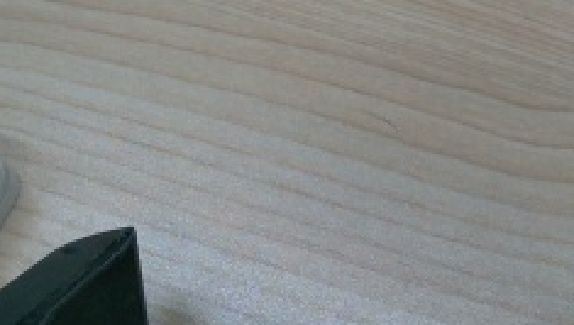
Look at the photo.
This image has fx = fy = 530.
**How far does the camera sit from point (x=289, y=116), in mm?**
120 millimeters

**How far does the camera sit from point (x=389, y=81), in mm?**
122 millimeters

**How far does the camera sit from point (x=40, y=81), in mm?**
133 millimeters

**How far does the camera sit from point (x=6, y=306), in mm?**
64 millimeters

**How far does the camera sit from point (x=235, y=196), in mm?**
111 millimeters

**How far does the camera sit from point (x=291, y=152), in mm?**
115 millimeters

